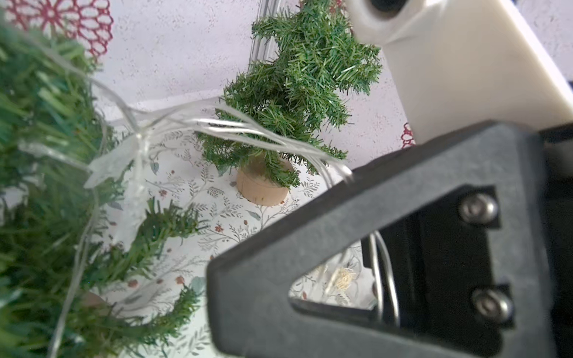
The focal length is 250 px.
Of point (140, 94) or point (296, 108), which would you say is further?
point (140, 94)

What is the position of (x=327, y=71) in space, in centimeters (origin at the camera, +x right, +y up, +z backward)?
(4.8, 11.9, -30.0)

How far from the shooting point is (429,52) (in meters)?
0.079

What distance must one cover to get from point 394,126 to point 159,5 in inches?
21.09

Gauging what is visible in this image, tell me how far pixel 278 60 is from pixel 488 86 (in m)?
0.304

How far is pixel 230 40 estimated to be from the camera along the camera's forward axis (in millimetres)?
615

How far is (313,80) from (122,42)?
1.259 feet

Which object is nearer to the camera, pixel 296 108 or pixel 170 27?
pixel 296 108

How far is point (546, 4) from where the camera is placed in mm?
388

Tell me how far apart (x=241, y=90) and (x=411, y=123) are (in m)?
0.315

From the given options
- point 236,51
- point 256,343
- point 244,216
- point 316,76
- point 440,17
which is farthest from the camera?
point 236,51

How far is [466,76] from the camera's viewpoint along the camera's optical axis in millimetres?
73

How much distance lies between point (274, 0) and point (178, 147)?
0.428m

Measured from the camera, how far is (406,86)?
0.086 m

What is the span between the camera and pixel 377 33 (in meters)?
0.081

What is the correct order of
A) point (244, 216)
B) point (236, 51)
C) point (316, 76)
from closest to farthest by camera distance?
1. point (316, 76)
2. point (244, 216)
3. point (236, 51)

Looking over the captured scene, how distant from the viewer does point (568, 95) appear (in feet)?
0.194

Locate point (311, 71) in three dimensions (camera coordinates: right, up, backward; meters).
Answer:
(0.030, 0.120, -0.302)

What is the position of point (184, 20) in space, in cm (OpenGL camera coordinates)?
(-20.2, 29.3, -51.5)

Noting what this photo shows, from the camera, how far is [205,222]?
1.340ft

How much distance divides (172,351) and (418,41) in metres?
0.348

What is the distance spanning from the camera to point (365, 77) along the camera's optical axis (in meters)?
0.317

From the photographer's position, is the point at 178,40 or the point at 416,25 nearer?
the point at 416,25
